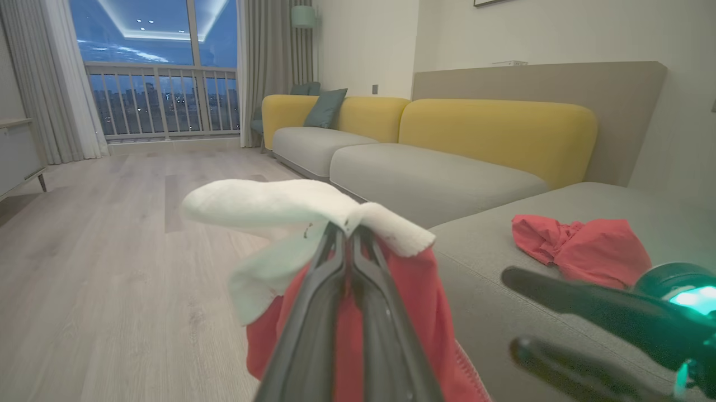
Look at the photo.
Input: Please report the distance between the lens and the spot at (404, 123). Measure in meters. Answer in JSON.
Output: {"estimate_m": 2.131}
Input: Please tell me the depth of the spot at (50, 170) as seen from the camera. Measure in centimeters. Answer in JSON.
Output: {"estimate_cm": 236.9}
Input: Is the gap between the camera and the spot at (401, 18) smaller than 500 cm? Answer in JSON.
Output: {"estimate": true}
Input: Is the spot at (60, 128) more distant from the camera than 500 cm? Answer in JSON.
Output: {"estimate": false}
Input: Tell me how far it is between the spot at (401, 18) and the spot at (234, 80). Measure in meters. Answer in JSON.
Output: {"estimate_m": 2.400}
